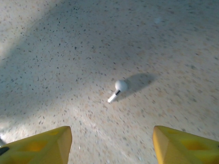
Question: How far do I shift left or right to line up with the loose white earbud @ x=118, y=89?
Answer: It comes to 8 mm right.

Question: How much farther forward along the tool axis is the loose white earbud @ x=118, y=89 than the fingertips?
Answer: Something like 75 mm.

